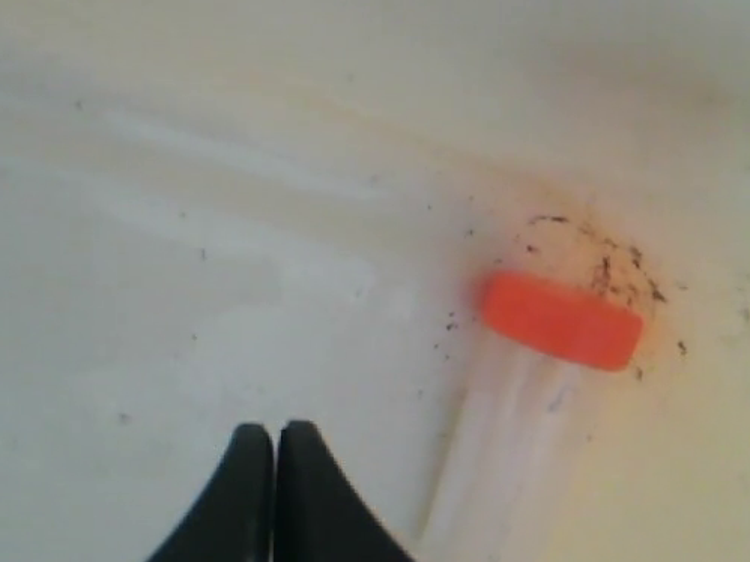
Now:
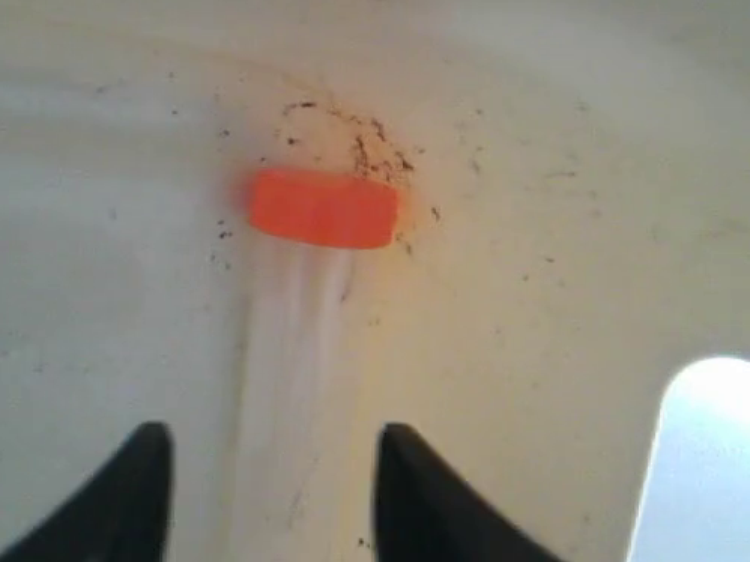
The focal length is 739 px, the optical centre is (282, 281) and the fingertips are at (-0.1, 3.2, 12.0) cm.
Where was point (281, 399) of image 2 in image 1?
[475, 494]
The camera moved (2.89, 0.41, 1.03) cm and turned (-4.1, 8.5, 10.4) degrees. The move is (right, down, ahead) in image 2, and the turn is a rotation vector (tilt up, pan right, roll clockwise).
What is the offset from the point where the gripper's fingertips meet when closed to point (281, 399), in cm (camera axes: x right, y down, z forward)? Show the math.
Match in image 1: (475, 494)
Lens distortion: small
With the camera's turn undone = (475, 494) rotated by (4.1, -8.5, -10.4) degrees = (389, 406)
Parallax in x = 389 − 281 = 108 px
Pixels from centre = 389 − 282 = 107 px
Depth = (focal length × move right − pixels from centre × move ahead) / parallax = (739 × 2.89 − 107 × 1.03) / 108 = (2135.71 − 110.21) / 108 = 2025.5 / 108 = 18.8 cm
Right of the camera = (x − centre x) × depth / focal length = (281 − 282) × 18.8 / 739 = 0.0 cm
Down from the camera = (y − centre y) × depth / focal length = (399 − 281) × 18.8 / 739 = 3.0 cm
Offset = (right, down, depth) − fingertips = (0.0, 3.0, 18.8) − (-0.1, 3.2, 12.0) = (0.1, -0.2, 6.8) cm
Would closing now pinch that exact spot? no
